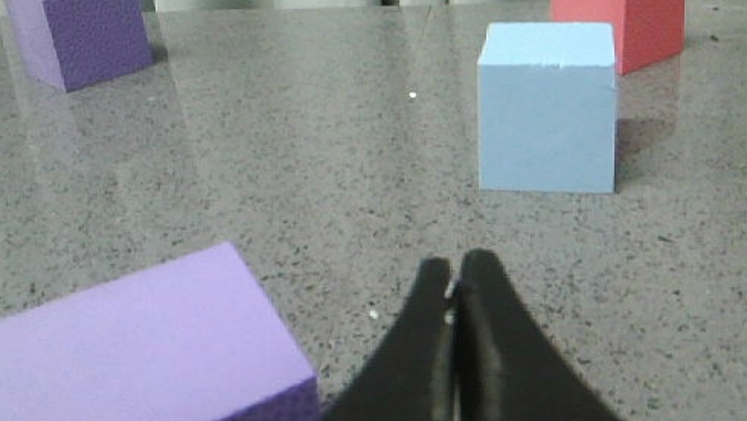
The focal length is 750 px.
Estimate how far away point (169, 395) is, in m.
0.151
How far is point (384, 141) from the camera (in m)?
0.391
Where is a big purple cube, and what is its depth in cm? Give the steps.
Position in the image: (76, 23)
Edges: (18, 43), (141, 15)
Span in the image = √((141 - 18)² + (43 - 15)²) = 126 px
True span ≈ 8.0 cm
Distance = focal length · true span / span in the image = 750 · 8.0 / 126 = 47.6 cm
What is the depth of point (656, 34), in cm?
47.5
